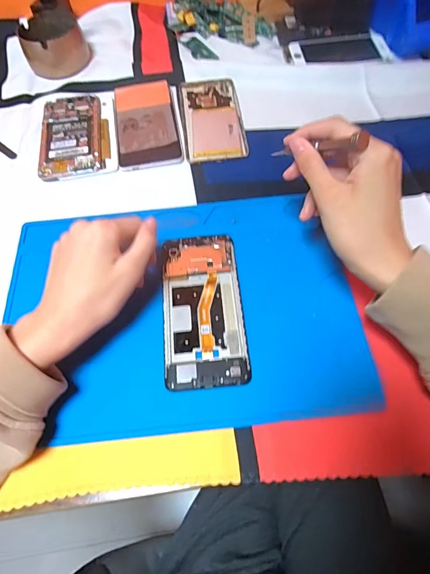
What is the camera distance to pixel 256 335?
32.8 centimetres

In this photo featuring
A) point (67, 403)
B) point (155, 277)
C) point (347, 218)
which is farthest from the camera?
point (155, 277)

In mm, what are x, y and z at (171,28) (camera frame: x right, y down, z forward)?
(-67, -397, 566)

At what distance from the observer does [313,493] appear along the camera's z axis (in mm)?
440

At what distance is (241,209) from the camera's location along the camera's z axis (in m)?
0.396

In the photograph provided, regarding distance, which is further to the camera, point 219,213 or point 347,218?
point 219,213

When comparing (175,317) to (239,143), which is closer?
(175,317)

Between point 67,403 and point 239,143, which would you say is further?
point 239,143

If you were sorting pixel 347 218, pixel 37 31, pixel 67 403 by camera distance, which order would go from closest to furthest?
pixel 347 218, pixel 67 403, pixel 37 31

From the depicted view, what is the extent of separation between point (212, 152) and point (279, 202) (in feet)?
0.350

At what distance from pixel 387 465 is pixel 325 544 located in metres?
0.215

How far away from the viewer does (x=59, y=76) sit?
522mm

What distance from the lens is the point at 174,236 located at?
373mm

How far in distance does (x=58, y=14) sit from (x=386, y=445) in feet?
2.250

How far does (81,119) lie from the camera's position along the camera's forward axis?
0.465 metres

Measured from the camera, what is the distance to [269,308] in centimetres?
34.0

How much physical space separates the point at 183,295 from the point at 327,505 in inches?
12.13

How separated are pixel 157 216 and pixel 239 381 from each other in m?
0.198

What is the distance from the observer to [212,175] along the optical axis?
42.3cm

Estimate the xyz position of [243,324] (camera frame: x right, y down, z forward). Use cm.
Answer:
(2.5, 3.3, 32.5)

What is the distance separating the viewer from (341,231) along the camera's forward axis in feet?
0.877

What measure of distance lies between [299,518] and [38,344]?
1.208 feet

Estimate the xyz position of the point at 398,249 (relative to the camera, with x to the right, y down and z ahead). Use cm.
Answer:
(13.0, -2.7, 26.0)
